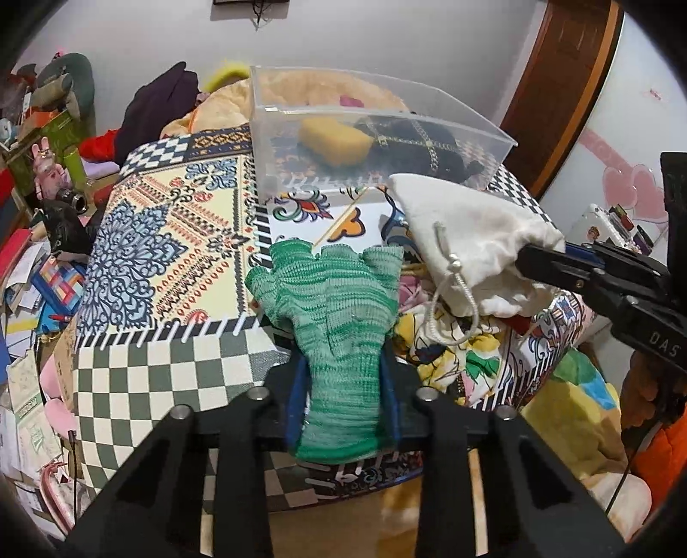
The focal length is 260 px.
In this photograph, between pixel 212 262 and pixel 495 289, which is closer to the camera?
pixel 495 289

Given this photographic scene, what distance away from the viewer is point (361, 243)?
0.18 metres

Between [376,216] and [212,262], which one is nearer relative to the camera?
[212,262]

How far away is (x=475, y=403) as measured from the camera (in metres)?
0.13

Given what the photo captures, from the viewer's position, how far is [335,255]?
129 millimetres

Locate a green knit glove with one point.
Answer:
[334,300]

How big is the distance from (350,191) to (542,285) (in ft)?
0.53

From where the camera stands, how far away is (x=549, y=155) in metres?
1.41

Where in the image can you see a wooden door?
(558, 86)

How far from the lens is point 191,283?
14.1cm

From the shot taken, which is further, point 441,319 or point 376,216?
point 376,216

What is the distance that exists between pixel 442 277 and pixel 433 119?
0.435ft

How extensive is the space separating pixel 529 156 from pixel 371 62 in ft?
4.70

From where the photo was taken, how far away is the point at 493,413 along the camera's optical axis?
0.06 m

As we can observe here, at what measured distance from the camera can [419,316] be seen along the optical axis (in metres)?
0.13

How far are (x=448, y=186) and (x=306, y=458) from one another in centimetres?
16.1

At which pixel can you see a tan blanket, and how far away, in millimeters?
(326, 86), 252 millimeters

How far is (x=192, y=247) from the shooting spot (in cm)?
15.6

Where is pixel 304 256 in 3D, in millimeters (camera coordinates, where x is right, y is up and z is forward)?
(-19, 10, 129)

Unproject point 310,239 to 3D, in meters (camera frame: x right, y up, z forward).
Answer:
(-0.022, 0.025, 0.175)
